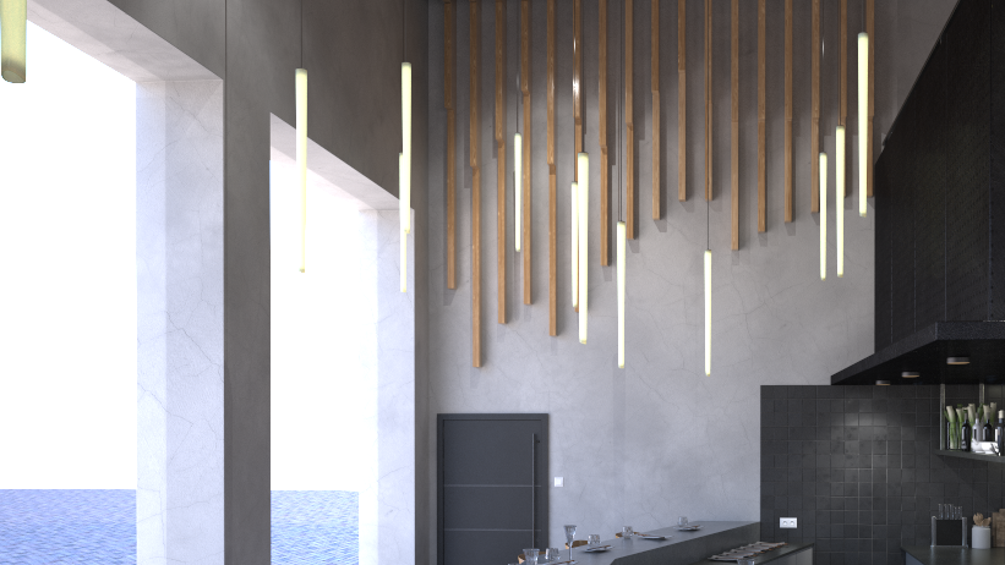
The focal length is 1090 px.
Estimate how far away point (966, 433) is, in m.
8.566
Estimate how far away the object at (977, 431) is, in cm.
869.5
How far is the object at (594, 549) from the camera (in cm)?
733.7
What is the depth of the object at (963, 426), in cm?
905.1
